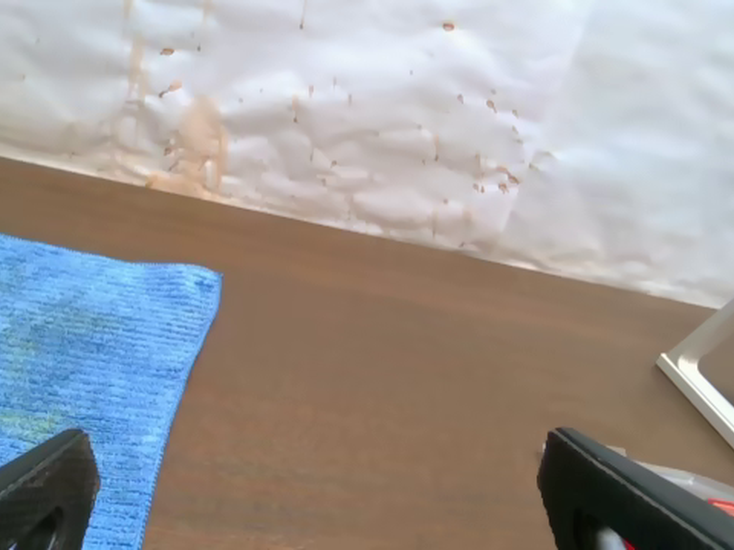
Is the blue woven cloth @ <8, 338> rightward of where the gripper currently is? No.
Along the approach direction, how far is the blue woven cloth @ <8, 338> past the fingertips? It's 19.6 cm.
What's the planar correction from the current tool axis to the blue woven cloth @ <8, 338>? Shift 21.5 cm to the left and 11.2 cm down.
